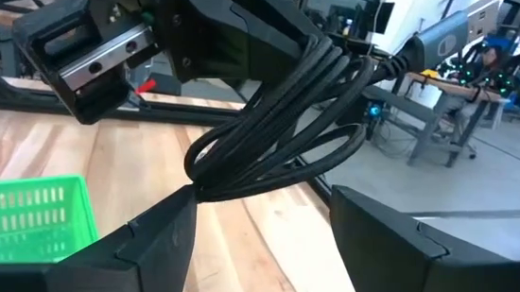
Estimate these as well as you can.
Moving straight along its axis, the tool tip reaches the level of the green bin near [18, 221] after 164 mm.
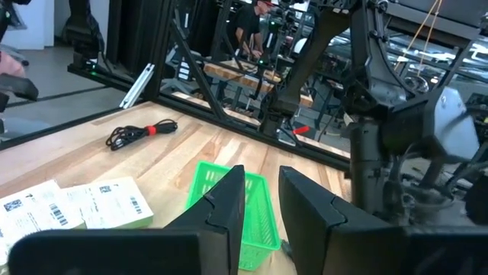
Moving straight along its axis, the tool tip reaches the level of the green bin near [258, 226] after 184 mm.
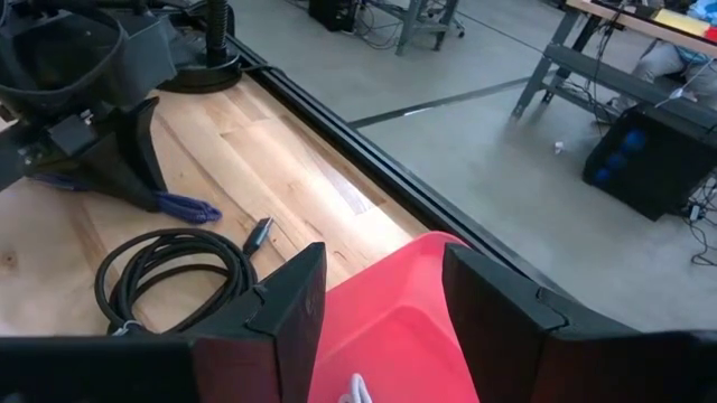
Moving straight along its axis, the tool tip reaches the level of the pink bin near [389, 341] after 99 mm.
